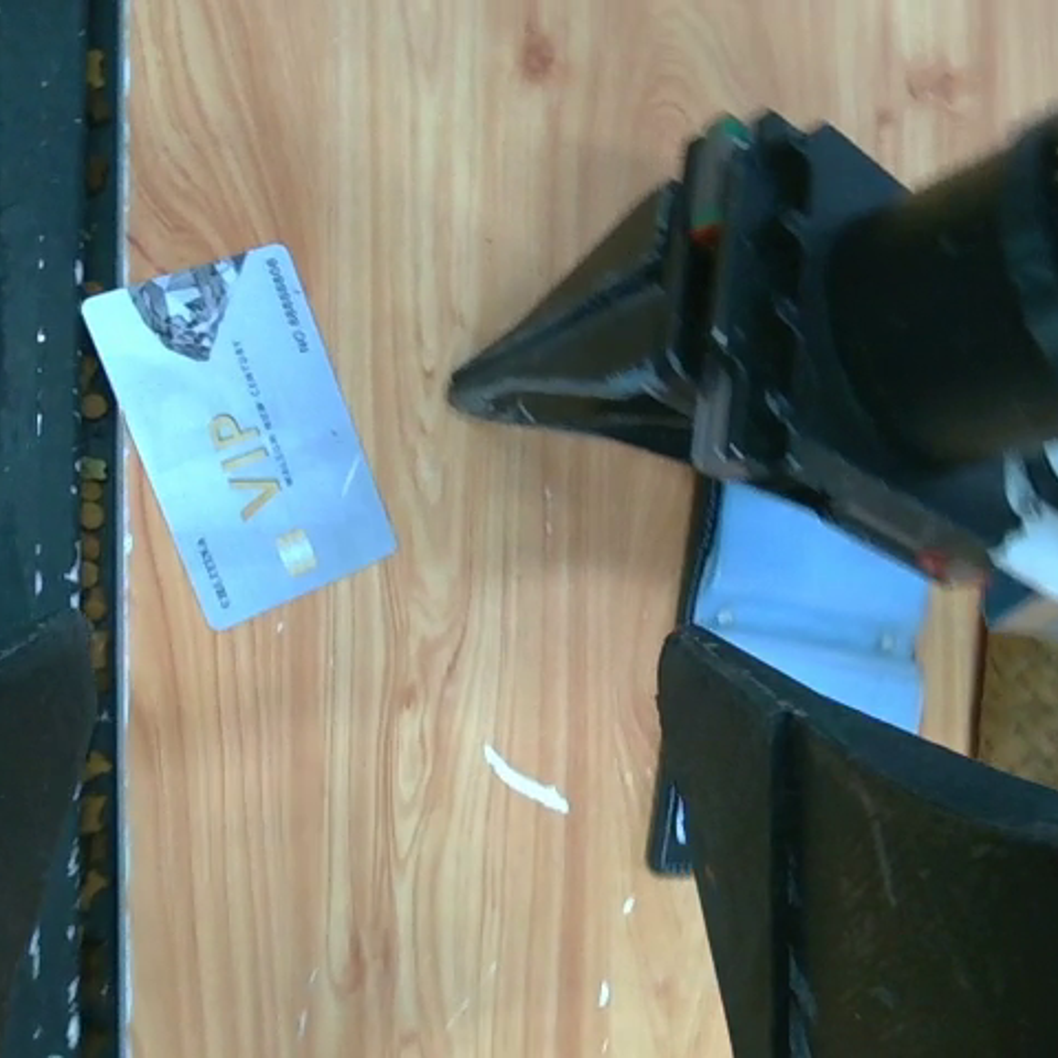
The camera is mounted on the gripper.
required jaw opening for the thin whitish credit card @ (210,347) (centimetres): 5.3
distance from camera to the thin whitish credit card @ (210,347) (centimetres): 23.3
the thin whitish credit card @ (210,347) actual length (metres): 0.085
